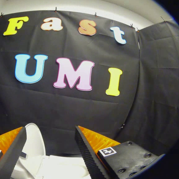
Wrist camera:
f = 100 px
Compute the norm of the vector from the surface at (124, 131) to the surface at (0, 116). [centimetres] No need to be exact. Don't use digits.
one hundred fifty-seven centimetres
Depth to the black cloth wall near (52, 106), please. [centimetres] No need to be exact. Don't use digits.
ninety-three centimetres
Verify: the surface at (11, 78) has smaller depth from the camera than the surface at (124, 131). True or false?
true
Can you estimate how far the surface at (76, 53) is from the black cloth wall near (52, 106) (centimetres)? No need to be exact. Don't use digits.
sixty-seven centimetres
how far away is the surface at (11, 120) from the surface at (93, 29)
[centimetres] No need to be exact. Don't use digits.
one hundred fifty-nine centimetres
